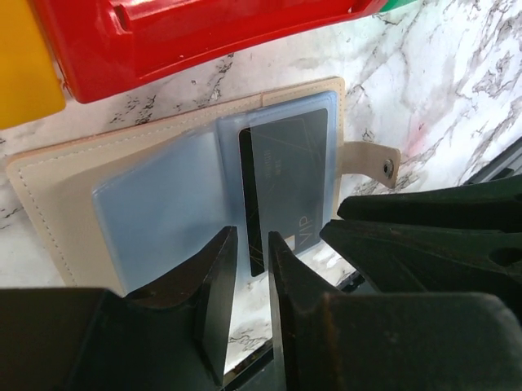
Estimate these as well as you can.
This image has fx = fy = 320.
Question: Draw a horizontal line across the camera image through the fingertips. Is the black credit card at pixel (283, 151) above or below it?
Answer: above

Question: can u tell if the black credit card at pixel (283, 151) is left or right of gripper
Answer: right

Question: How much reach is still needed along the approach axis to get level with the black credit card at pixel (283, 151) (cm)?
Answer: 3.8 cm

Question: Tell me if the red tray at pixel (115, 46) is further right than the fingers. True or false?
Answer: false

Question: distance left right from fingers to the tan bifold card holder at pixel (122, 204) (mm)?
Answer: left 49 mm

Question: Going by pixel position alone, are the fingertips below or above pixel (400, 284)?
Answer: above

